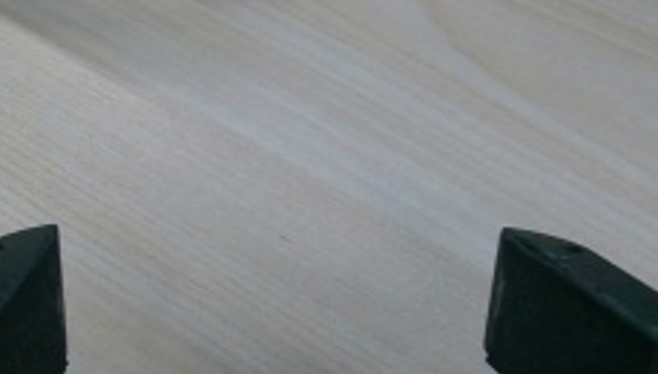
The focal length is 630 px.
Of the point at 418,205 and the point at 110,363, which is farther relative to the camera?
the point at 418,205

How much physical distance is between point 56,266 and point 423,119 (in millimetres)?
106

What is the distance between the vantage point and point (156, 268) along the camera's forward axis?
0.143 m

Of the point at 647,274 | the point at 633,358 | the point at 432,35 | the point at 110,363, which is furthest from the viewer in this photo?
the point at 432,35

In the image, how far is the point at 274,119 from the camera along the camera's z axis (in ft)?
0.534

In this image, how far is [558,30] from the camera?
18.3cm

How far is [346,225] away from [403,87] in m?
0.042

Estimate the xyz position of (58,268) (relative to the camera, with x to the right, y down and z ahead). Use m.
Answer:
(-0.040, 0.012, 0.088)

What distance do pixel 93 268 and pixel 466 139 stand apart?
0.098 meters

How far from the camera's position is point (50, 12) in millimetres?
171

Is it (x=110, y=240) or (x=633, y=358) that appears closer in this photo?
(x=633, y=358)

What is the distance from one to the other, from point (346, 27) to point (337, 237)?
0.202 feet

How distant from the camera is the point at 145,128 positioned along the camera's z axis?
158mm

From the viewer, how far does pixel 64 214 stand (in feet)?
0.479

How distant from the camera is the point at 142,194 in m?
0.150

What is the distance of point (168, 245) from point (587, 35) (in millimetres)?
125

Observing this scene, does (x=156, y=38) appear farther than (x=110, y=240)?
Yes

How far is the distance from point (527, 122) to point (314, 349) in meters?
0.080

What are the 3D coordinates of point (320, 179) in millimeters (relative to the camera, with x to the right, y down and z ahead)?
(-3, -2, 157)

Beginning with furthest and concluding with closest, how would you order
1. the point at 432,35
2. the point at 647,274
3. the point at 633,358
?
the point at 432,35
the point at 647,274
the point at 633,358

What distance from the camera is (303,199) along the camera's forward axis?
154mm

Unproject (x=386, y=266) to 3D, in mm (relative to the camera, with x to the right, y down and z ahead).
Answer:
(13, 19, 149)

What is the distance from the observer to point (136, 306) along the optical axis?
13.8cm
